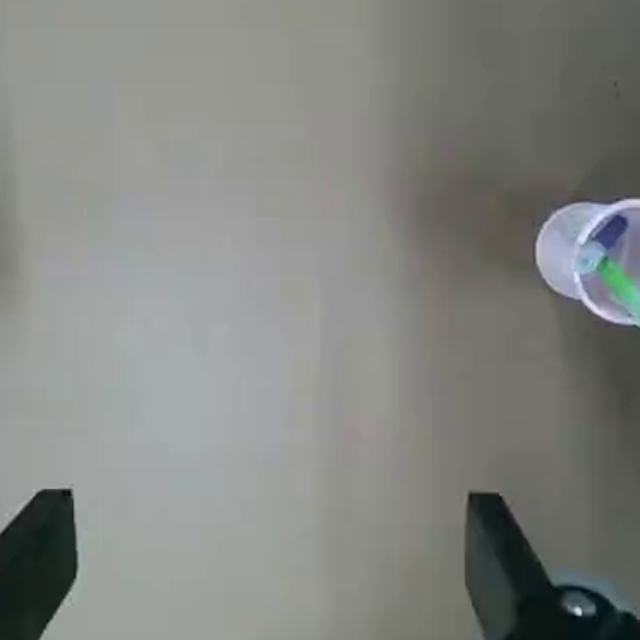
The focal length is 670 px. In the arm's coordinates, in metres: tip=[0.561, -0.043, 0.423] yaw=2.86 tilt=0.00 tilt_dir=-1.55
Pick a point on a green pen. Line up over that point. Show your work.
Green pen: pixel (627, 294)
Going straight down, the gripper lands at: (309, 283)
Offset right in the image ≈ 0.230 m
Offset up in the image ≈ 0.002 m
Image right, in the arm's axes = (cos(yaw), sin(yaw)) = (cos(2.86), sin(2.86)) = (-0.961, 0.278)
Image up, in the arm's axes = (-sin(yaw), cos(yaw)) = (-0.278, -0.961)
Move = offset right × image right + offset up × image up = 0.230 × (-0.961, 0.278) + 0.002 × (-0.278, -0.961) = (-0.222, 0.062) m
Goal = tip + move = (0.561, -0.043) + (-0.222, 0.062) = (0.339, 0.019) m
Distance to move = √((-0.222)² + 0.062²) = 0.230 m
Already lined up (within 0.02 m)? 0.230 ≥ 0.02, so no
